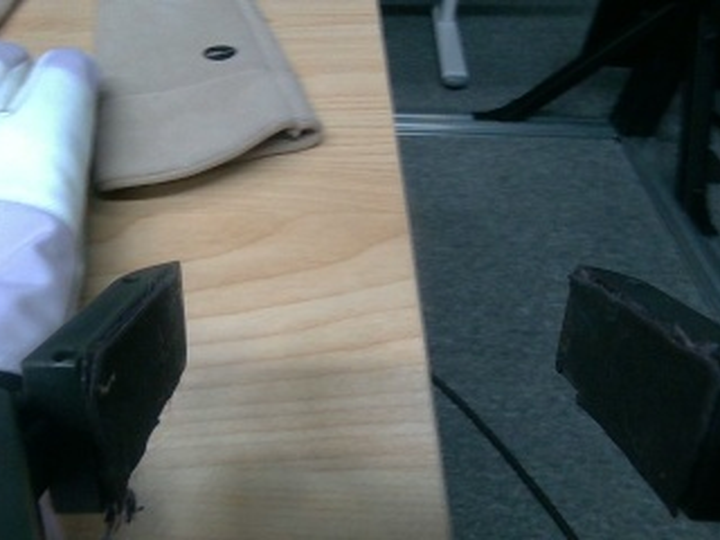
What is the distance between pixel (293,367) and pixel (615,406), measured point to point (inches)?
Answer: about 2.9 inches
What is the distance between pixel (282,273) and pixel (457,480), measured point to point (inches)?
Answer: about 26.0 inches
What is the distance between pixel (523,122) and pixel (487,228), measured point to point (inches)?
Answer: about 16.7 inches
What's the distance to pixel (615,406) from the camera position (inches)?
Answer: about 3.3 inches
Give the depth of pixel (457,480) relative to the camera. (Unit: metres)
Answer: about 0.714 metres
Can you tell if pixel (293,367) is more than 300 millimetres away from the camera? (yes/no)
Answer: no
